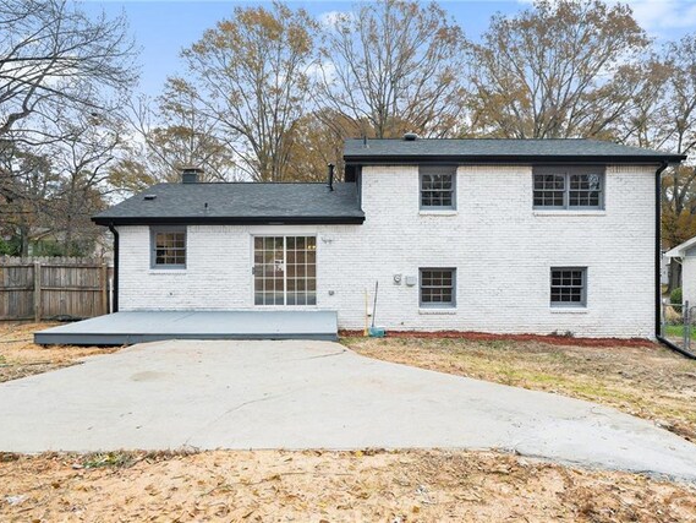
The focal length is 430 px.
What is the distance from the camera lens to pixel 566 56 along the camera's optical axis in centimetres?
2335

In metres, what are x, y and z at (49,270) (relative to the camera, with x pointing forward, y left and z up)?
(12.79, 8.64, -0.25)

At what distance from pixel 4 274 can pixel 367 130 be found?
1740cm

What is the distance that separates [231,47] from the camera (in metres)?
23.5

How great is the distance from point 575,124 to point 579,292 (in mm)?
16874

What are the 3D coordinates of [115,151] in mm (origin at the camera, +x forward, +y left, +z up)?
(23212, 12256, 5819)

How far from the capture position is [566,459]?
3677mm

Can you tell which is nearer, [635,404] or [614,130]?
[635,404]

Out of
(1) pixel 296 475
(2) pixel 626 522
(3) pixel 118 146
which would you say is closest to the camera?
(2) pixel 626 522

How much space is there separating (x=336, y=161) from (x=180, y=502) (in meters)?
22.7

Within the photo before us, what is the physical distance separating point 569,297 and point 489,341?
278 cm

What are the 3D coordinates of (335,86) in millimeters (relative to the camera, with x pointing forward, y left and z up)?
(23655, 650, 9567)

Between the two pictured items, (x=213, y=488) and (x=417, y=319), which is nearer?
(x=213, y=488)

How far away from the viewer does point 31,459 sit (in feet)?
12.6

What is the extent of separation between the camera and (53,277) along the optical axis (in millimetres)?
12822

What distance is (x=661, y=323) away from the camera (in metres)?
11.7

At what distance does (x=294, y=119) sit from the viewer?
24.5 metres

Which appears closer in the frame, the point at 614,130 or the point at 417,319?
the point at 417,319

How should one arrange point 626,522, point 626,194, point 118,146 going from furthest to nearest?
point 118,146, point 626,194, point 626,522

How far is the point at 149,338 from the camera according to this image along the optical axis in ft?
29.8

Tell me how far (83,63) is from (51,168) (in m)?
5.57

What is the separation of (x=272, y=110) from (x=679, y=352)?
21.5 metres

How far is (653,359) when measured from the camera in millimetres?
9383
